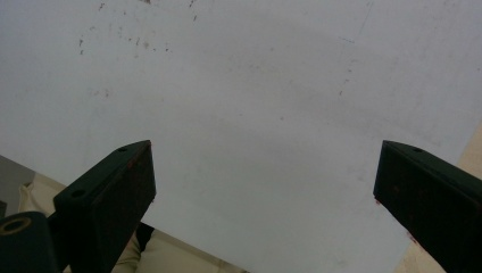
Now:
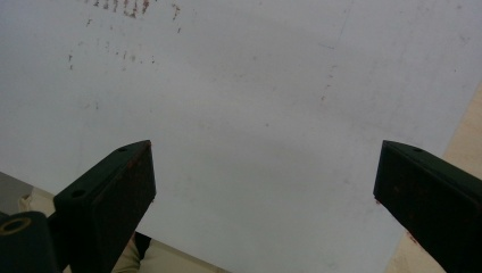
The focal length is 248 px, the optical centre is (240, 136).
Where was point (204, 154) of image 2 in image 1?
[215, 146]
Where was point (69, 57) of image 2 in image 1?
[80, 42]
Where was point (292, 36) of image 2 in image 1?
[312, 29]
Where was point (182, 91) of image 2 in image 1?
[196, 81]
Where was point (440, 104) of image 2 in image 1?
[461, 103]
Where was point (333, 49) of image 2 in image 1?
[354, 43]
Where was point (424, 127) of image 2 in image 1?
[443, 126]
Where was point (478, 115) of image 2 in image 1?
out of view
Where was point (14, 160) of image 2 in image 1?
[19, 146]
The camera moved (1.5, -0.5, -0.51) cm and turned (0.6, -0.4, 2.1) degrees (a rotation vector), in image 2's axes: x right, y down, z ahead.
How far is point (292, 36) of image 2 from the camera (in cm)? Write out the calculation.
Match in image 1: (312, 29)
Lens distortion: small
Without the rotation = (312, 29) rotated by (-0.6, 0.4, -2.1) degrees = (310, 29)
Shift in x = 310 - 292 = 18 px
Pixels from centre = 310 - 240 = 70 px
Depth = (focal length * move right - pixels from centre * move ahead) / shift = (248 * 1.5 - 70 * (-0.51)) / 18 = (372 - (-35.7)) / 18 = 407.7 / 18 = 22.6 cm
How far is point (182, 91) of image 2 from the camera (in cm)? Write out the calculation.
Match in image 1: (196, 81)
Lens distortion: small
Without the rotation = (196, 81) rotated by (-0.6, 0.4, -2.1) degrees = (196, 85)
Shift in x = 196 - 182 = 14 px
Pixels from centre = 196 - 240 = -44 px
Depth = (focal length * move right - pixels from centre * move ahead) / shift = (248 * 1.5 - (-44) * (-0.51)) / 14 = (372 - 22.44) / 14 = 349.56 / 14 = 25.0 cm
